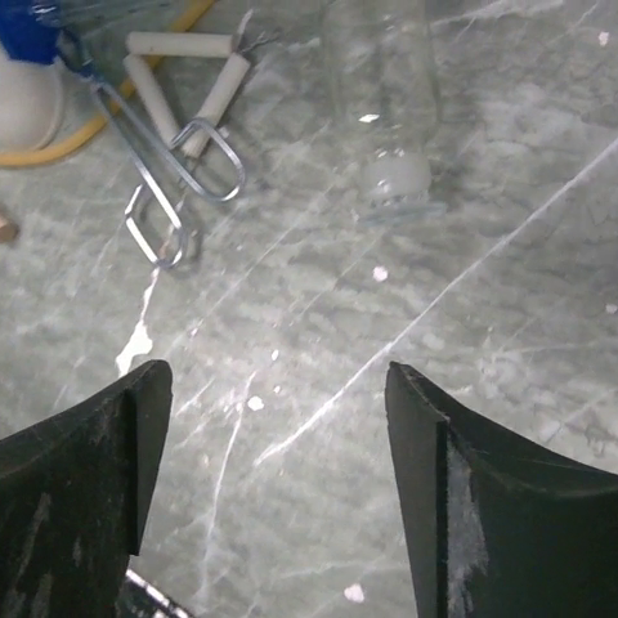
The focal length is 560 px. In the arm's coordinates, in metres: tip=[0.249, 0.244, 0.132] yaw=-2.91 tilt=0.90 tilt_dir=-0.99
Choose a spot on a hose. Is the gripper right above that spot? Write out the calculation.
Hose: at (37, 157)
Going straight down, the gripper lands at: (392, 337)
Gap right in the image ≈ -0.217 m
Gap up in the image ≈ 0.100 m
Image right, in the arm's axes = (cos(yaw), sin(yaw)) = (cos(-2.91), sin(-2.91)) = (-0.973, -0.230)
Image up, in the arm's axes = (-sin(yaw), cos(yaw)) = (0.230, -0.973)
Move = gap right × image right + gap up × image up = -0.217 × (-0.973, -0.230) + 0.100 × (0.230, -0.973) = (0.234, -0.047) m
Goal = tip + move = (0.249, 0.244) + (0.234, -0.047) = (0.483, 0.197) m
Length of the move = √(0.234² + (-0.047)²) = 0.239 m
Lined up (within 0.02 m)? 0.239 ≥ 0.02, so no
